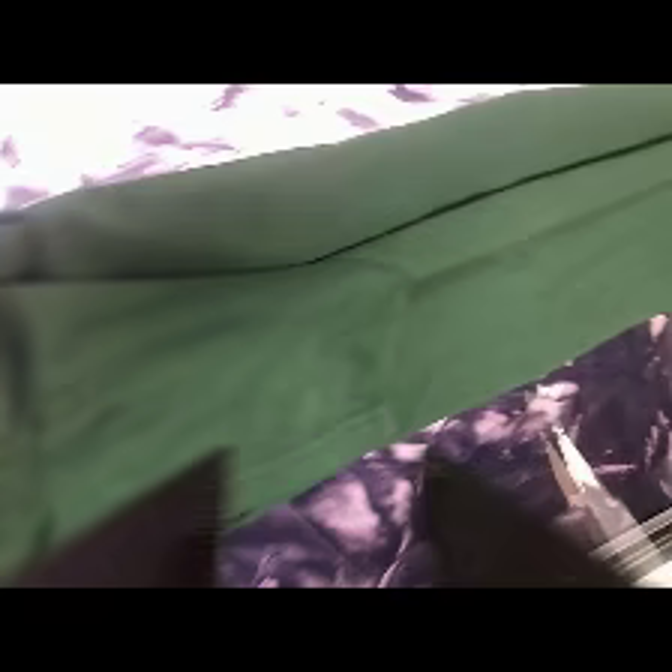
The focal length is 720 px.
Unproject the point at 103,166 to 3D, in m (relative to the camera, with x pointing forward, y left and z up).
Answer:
(0.335, 0.098, 0.085)

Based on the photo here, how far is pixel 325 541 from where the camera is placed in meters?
0.432

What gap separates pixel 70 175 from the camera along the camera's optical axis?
12.98 inches

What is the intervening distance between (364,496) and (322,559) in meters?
0.045

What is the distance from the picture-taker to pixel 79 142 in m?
0.329

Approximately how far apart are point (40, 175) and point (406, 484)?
0.898 feet

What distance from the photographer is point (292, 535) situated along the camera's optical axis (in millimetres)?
421

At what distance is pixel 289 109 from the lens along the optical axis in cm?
37.2

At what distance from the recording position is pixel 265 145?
14.52 inches

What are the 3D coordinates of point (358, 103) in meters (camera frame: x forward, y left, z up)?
(0.389, -0.024, 0.132)

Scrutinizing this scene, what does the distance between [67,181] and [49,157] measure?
0.042ft

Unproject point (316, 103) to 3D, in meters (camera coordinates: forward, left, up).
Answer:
(0.378, -0.001, 0.129)

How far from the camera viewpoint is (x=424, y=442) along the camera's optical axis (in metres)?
0.448

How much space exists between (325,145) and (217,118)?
59 mm

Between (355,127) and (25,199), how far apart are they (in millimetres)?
175

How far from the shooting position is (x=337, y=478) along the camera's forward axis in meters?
0.429

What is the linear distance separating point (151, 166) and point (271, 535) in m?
0.214

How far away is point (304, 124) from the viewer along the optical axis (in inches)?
14.86
